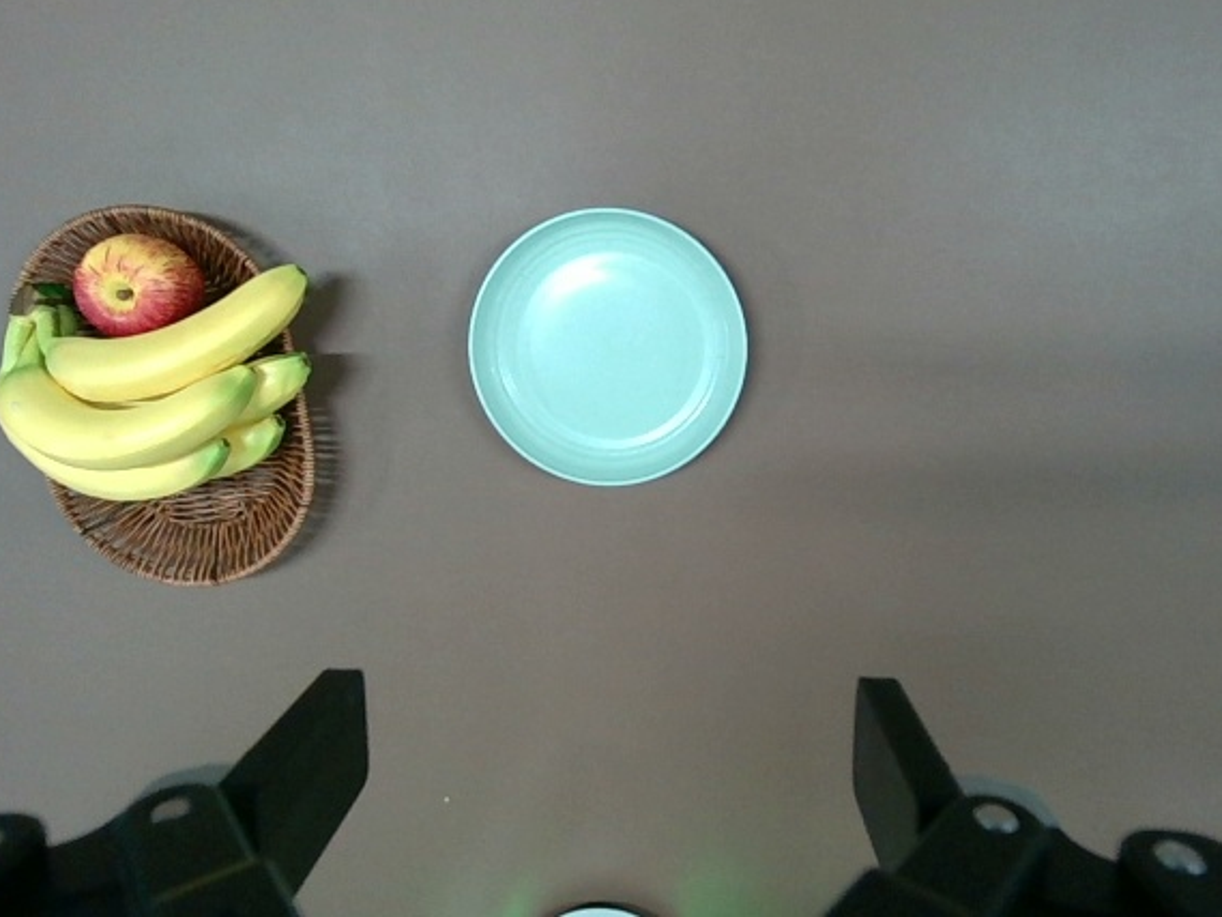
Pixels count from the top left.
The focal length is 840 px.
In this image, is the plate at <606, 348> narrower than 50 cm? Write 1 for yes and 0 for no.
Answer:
1
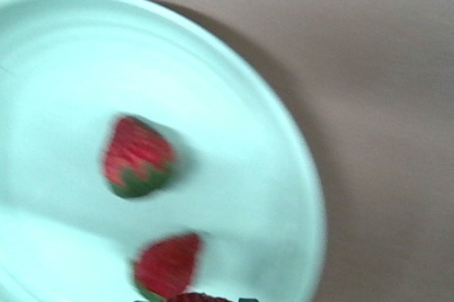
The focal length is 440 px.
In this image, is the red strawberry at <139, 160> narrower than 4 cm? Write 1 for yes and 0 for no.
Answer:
1
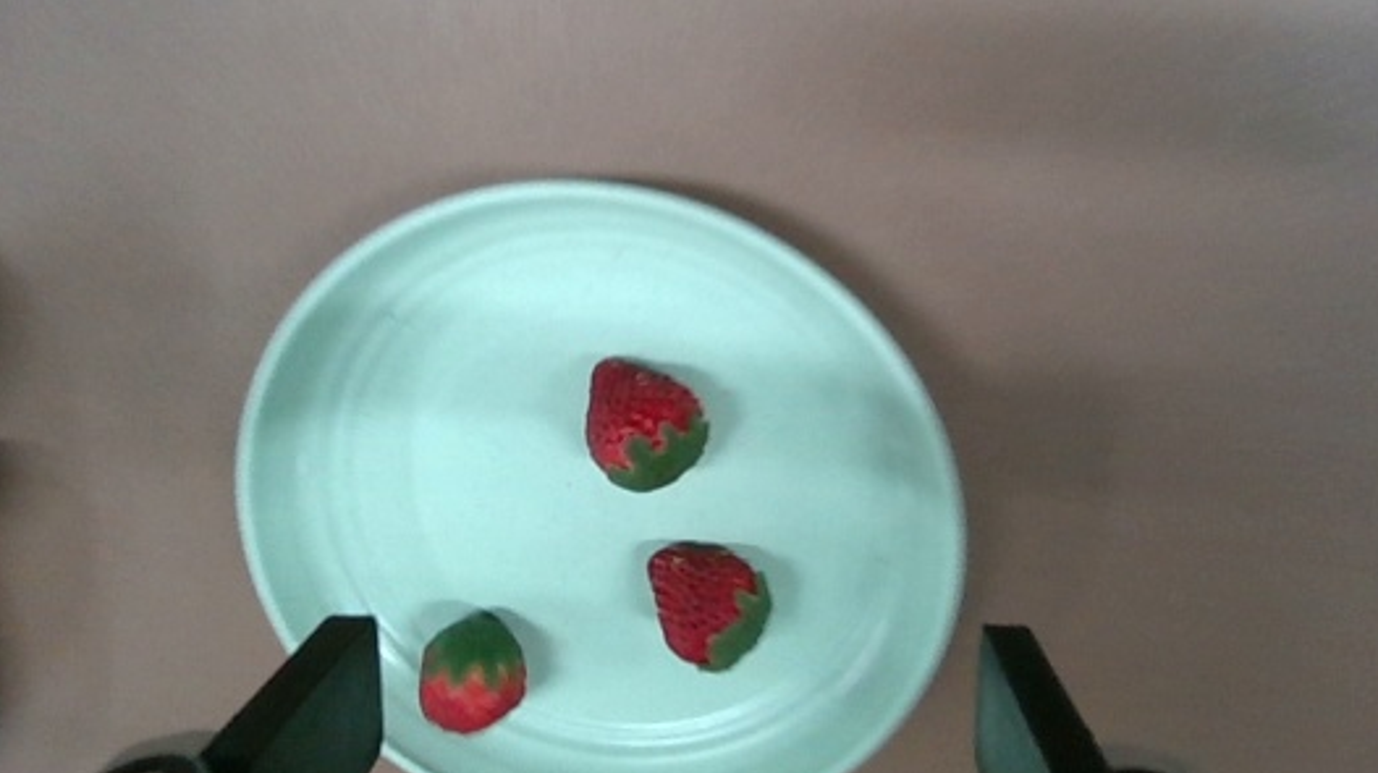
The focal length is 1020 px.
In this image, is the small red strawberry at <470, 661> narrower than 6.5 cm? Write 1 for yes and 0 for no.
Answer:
1
